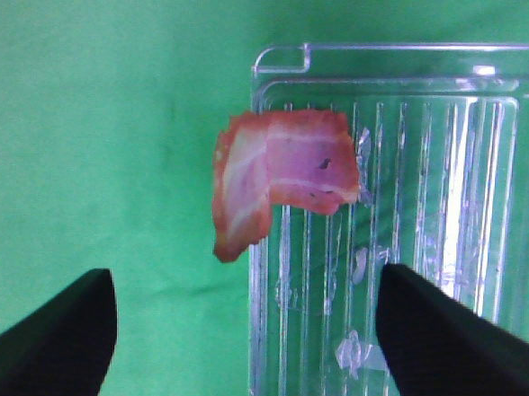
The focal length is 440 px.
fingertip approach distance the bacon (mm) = 100
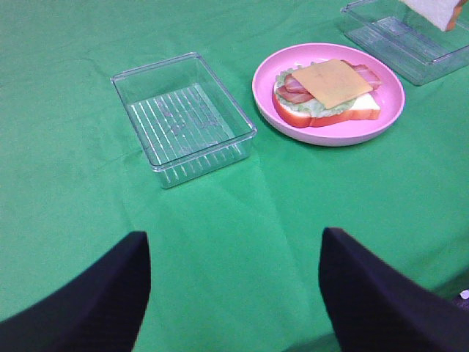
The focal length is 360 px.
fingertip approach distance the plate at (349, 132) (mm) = 368
